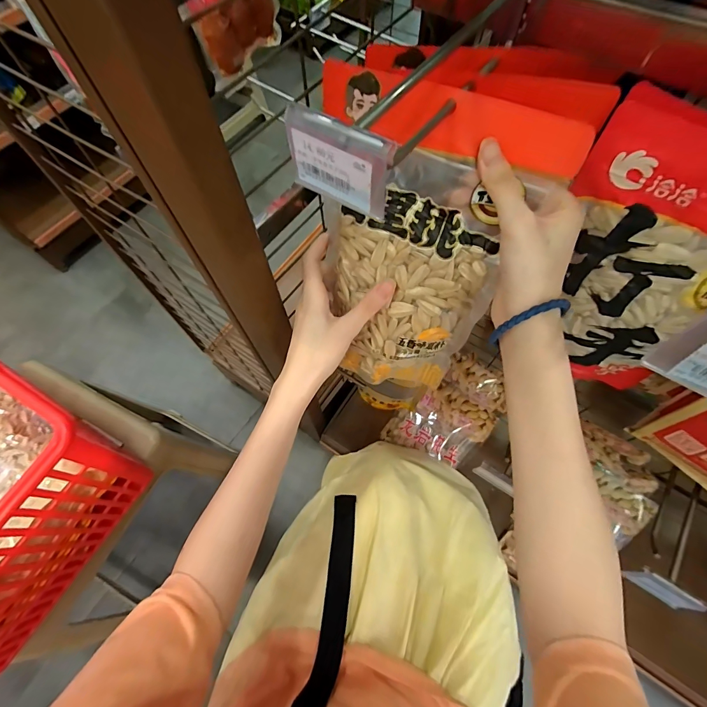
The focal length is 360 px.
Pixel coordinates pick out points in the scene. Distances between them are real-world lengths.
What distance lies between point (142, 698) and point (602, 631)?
29.3 centimetres

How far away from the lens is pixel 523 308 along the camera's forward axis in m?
0.234

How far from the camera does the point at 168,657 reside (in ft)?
0.842

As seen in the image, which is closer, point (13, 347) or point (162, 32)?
point (162, 32)

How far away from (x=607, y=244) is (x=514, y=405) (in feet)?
0.449

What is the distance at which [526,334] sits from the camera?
24.1 cm

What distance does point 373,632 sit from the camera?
1.494ft

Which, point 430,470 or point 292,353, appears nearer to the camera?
point 292,353

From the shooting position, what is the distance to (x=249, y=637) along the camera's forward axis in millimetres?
506

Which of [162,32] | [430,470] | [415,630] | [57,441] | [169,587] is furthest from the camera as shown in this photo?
[430,470]

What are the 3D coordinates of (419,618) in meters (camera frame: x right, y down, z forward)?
(0.087, 0.351, 0.478)

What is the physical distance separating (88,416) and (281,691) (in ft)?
1.400

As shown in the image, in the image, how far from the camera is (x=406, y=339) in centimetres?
32.8

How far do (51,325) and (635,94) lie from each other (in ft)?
4.497

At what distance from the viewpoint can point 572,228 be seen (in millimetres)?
236

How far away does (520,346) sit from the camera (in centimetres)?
24.8

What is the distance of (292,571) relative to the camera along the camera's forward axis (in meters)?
0.505

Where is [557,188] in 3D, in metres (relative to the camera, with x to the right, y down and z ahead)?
(0.131, -0.105, 0.232)

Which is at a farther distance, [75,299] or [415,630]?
[75,299]

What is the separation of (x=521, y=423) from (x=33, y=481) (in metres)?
0.353

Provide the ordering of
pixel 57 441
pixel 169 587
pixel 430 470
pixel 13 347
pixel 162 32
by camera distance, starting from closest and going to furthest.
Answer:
pixel 162 32
pixel 57 441
pixel 169 587
pixel 430 470
pixel 13 347

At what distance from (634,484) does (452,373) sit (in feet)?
1.223

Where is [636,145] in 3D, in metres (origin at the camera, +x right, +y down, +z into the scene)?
(0.173, -0.127, 0.221)
